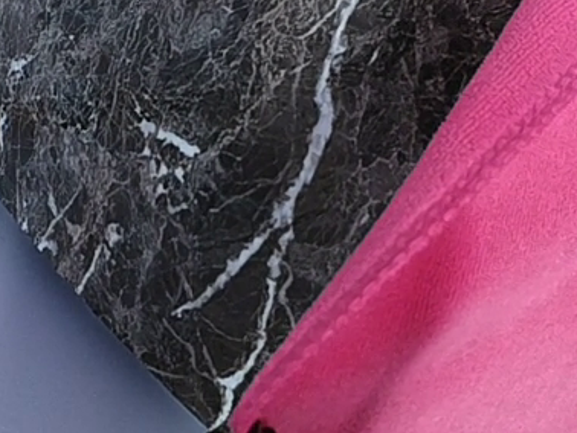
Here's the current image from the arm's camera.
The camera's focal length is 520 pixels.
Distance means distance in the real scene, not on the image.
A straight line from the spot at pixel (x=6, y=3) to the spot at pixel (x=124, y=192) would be sixteen centimetres long.
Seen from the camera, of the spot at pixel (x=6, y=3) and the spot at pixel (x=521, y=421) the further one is the spot at pixel (x=6, y=3).
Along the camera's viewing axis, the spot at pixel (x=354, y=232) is twenty-one centimetres out.
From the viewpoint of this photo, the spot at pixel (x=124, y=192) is twenty-seven centimetres away.
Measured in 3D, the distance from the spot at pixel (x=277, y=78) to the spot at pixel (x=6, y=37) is twenty-one centimetres.
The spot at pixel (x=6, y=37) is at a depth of twenty-nine centimetres.
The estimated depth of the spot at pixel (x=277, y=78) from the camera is twenty-one centimetres.
